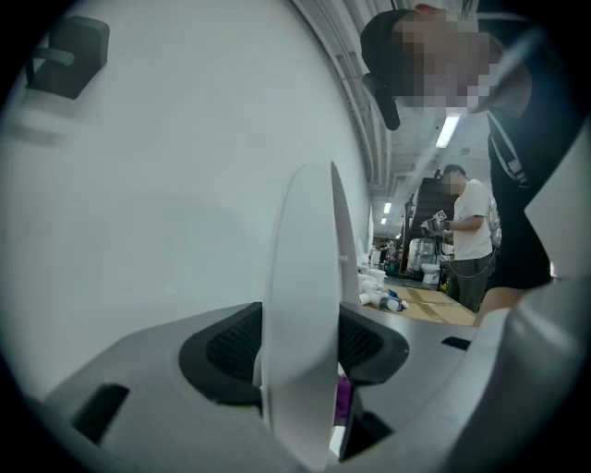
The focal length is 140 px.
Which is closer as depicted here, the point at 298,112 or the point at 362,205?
the point at 298,112

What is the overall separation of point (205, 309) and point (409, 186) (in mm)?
4180

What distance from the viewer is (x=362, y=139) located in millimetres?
1797

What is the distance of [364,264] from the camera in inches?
48.04

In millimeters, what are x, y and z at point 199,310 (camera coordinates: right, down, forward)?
(-223, 173, 266)

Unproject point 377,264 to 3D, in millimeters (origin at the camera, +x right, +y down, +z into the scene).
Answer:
(3210, 1104, 5001)

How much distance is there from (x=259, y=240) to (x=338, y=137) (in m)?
1.144

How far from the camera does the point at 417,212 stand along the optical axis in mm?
3065

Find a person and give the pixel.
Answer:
[471, 240]

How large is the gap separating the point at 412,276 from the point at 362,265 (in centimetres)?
304.8

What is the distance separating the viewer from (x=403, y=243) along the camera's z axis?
12.426 feet

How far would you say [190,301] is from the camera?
0.248 m

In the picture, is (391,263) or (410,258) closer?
(410,258)

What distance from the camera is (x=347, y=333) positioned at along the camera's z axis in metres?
0.078

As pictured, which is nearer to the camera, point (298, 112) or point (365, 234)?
point (298, 112)

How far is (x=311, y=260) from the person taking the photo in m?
0.100

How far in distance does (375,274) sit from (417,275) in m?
3.261

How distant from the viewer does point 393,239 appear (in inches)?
197.71
